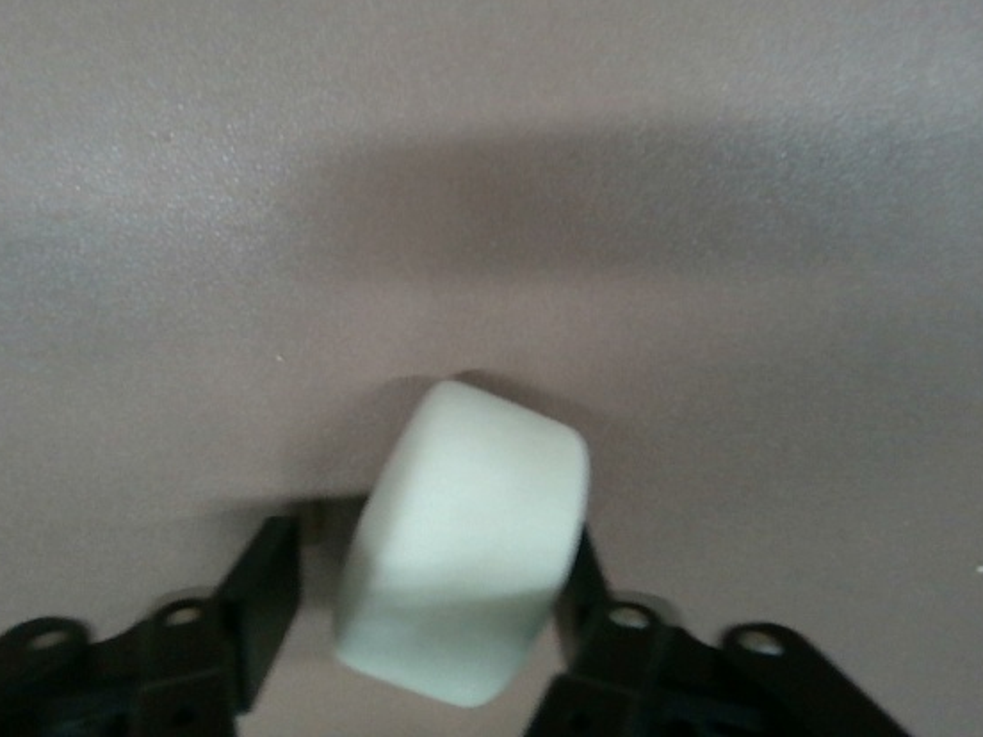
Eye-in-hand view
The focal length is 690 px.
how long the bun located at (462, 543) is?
5.6 cm
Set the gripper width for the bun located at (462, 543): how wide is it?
3.8 cm
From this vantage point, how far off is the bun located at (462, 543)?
12.1 cm
